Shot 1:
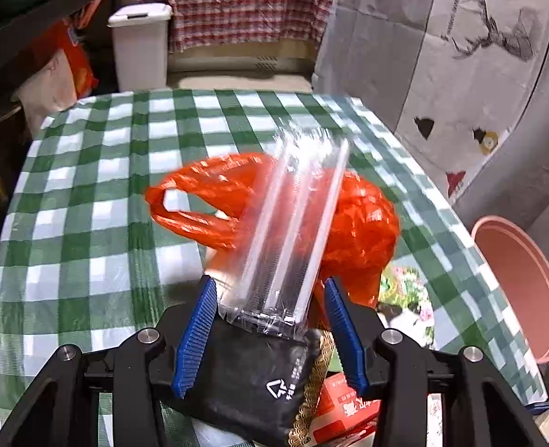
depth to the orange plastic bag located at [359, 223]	13.5 cm
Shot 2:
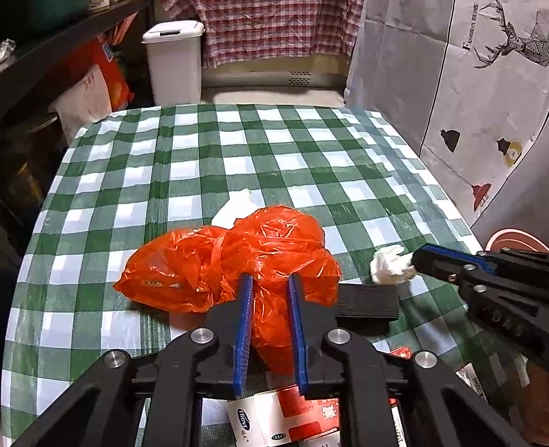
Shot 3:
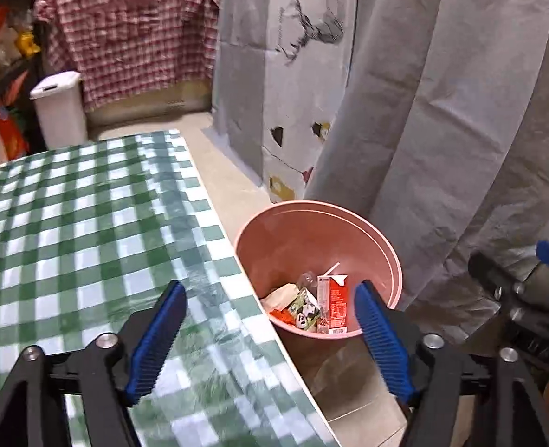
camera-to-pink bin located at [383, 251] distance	44.3 cm
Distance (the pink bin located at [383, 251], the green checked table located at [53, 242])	49.9 cm
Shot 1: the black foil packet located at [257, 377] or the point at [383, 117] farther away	the point at [383, 117]
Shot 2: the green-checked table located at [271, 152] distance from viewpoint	33.7 cm
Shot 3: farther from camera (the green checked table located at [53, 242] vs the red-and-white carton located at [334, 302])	the red-and-white carton
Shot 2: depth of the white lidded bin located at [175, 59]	77.8 cm
